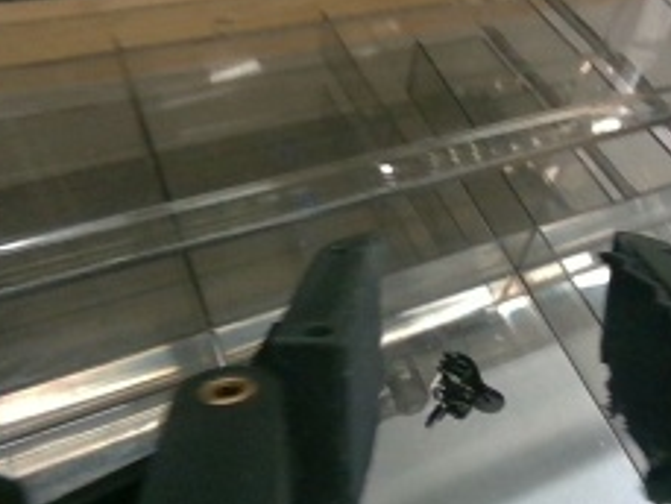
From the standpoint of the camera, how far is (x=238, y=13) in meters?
0.23

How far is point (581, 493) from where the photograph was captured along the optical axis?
7.22 inches

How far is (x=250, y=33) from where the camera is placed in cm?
22.8

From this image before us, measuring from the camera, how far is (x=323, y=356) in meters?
0.08

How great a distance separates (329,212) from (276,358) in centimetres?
4.5

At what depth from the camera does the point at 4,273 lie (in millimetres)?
108

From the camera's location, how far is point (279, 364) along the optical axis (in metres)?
0.08

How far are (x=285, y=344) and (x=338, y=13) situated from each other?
18.4 cm

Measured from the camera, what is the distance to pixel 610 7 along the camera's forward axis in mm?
192

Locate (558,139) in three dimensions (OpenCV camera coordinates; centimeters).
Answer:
(5.0, -2.5, 13.7)

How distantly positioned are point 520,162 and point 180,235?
0.07 metres

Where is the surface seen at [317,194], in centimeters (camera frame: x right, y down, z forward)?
(-0.3, -1.1, 12.0)

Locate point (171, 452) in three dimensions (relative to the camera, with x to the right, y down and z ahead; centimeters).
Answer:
(-1.5, 1.9, 6.3)

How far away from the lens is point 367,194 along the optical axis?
0.12 meters

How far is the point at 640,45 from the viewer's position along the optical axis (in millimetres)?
183
